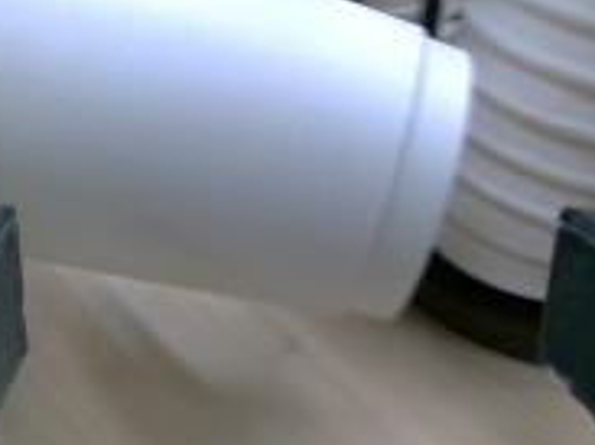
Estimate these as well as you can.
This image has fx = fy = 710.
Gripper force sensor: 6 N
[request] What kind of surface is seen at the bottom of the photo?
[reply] A light, wood-look surface
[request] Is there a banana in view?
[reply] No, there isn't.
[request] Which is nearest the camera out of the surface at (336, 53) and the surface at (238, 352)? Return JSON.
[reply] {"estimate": "surface at (336, 53)"}
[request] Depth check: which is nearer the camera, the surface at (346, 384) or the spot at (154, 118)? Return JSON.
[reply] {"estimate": "spot at (154, 118)"}
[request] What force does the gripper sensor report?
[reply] 6 N
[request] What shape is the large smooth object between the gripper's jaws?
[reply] It is roughly cylindrical.
